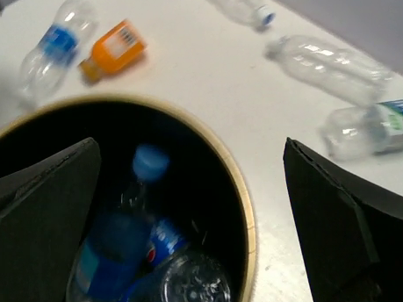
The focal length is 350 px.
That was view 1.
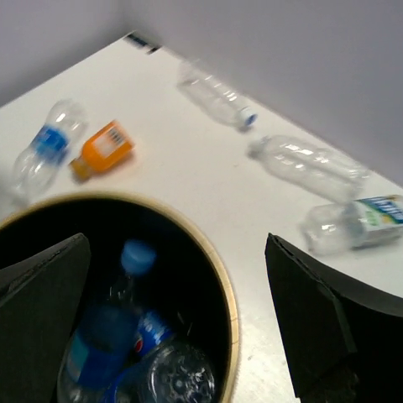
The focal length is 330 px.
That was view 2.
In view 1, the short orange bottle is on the left.
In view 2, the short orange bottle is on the left.
